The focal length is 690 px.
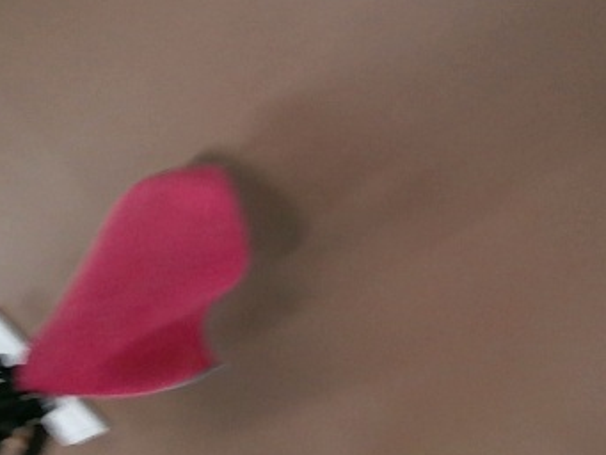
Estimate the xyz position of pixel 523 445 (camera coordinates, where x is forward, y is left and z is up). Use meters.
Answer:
(0.723, -0.241, -0.238)

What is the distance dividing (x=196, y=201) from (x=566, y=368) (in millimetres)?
387

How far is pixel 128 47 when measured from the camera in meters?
0.68

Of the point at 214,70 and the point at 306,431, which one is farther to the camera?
the point at 306,431

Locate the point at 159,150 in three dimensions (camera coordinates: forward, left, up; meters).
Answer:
(0.728, 0.148, 0.078)

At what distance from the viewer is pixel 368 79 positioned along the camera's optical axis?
23.31 inches

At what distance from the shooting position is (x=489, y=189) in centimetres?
59.4

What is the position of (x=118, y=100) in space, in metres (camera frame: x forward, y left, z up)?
(0.717, 0.186, 0.127)

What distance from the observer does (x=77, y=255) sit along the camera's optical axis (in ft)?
2.86

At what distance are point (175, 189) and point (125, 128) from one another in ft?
0.47

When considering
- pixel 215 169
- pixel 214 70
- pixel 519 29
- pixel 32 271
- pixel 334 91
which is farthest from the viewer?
pixel 32 271

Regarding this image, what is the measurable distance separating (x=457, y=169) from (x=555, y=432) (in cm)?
31.2

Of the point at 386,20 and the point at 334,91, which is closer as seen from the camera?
the point at 386,20

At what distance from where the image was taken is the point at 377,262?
2.237 ft

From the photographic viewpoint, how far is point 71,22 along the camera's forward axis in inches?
27.28

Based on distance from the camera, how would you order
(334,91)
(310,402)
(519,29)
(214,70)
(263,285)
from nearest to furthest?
1. (519,29)
2. (334,91)
3. (214,70)
4. (263,285)
5. (310,402)

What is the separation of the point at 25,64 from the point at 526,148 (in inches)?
20.35

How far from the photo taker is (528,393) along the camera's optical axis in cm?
68.5

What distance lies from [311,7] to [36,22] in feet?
0.99

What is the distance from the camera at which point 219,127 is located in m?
0.68

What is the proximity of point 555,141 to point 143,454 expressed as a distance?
79.7 centimetres

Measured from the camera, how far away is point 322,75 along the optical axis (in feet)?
2.00

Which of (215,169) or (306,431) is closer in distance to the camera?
(215,169)
